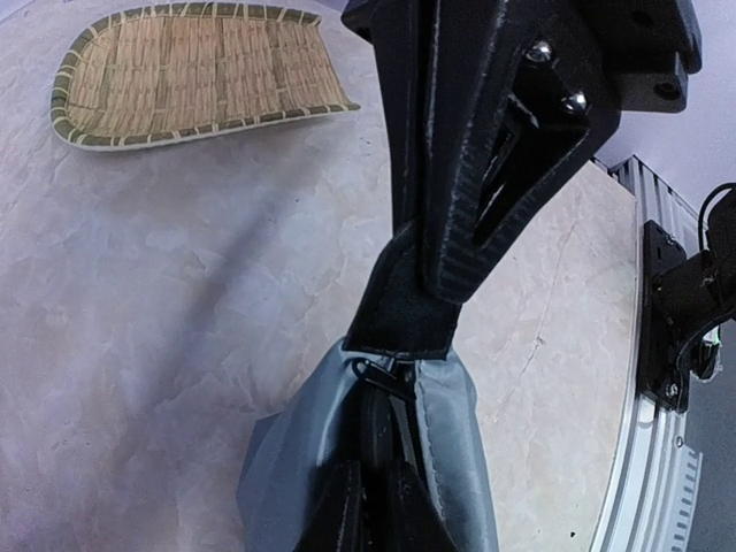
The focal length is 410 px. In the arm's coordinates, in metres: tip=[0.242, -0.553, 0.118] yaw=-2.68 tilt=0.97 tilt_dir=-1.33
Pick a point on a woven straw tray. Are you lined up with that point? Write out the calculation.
Woven straw tray: pixel (169, 74)
Spot straight below the gripper: (311, 475)
Error right in the image ≈ -0.128 m
Error up in the image ≈ 0.263 m
Image right, in the arm's axes = (cos(yaw), sin(yaw)) = (cos(-2.68), sin(-2.68)) = (-0.895, -0.445)
Image up, in the arm's axes = (-sin(yaw), cos(yaw)) = (0.445, -0.895)
Move = error right × image right + error up × image up = -0.128 × (-0.895, -0.445) + 0.263 × (0.445, -0.895) = (0.232, -0.178) m
New position = tip + move = (0.242, -0.553) + (0.232, -0.178) = (0.474, -0.731) m
Distance to move = √(0.232² + (-0.178)²) = 0.292 m
Lined up (within 0.02 m)? 0.292 ≥ 0.02, so no
